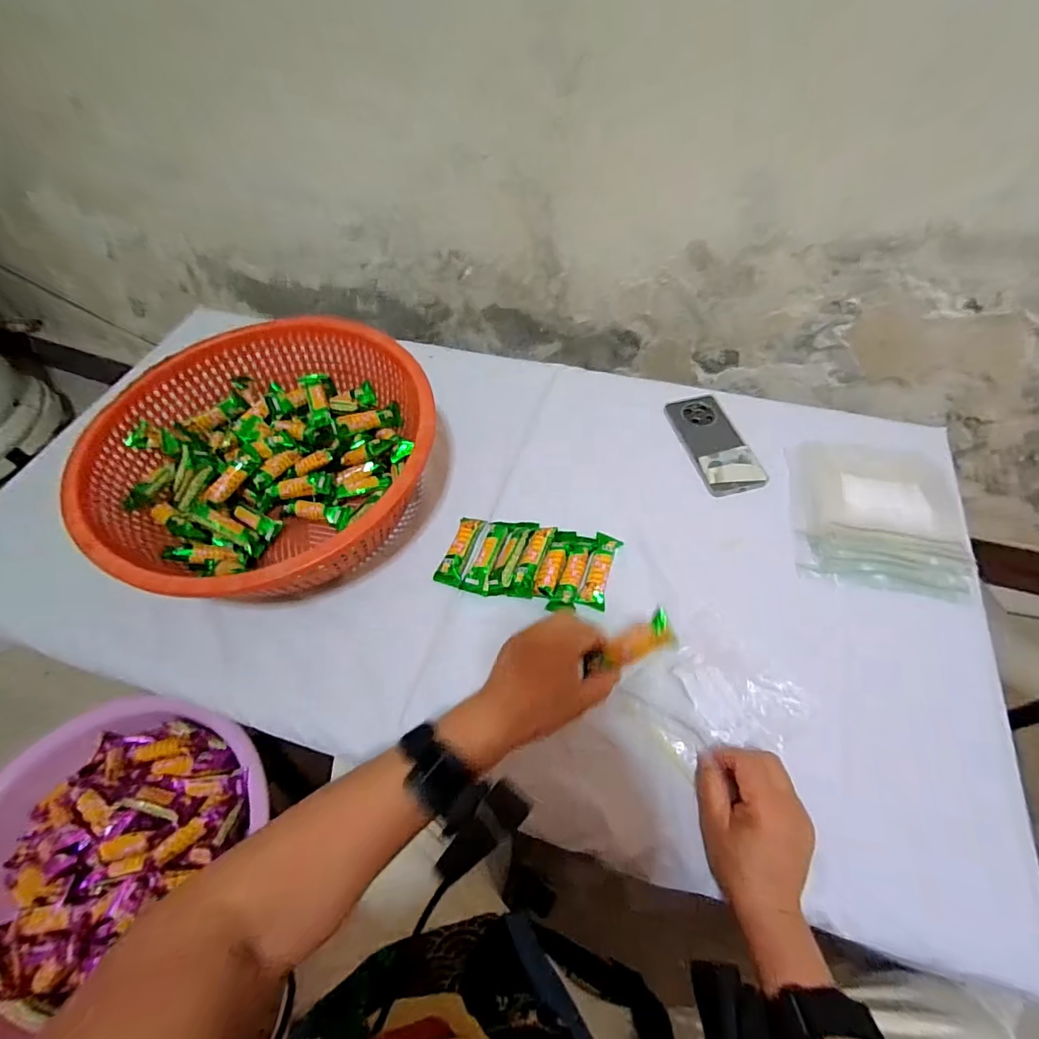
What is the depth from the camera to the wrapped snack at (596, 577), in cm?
55.3
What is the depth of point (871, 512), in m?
0.564
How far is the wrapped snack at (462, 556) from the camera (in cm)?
57.0
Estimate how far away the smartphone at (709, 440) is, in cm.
64.6
